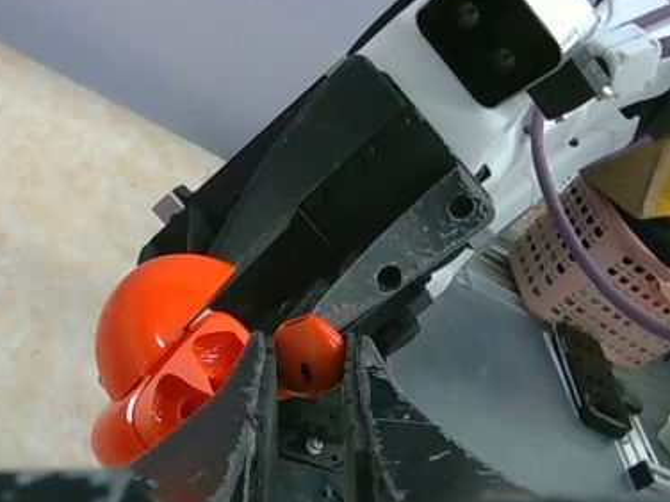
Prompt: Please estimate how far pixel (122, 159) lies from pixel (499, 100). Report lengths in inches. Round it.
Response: 20 inches or so.

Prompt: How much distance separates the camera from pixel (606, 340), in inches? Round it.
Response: It's roughly 39 inches from the lens.

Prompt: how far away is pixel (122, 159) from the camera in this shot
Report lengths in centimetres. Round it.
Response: About 65 centimetres from the camera.

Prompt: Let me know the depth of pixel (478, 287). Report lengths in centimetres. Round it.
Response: It's about 92 centimetres away.

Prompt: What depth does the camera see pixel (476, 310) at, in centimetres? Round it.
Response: Approximately 88 centimetres.

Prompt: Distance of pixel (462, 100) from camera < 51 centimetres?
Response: Yes

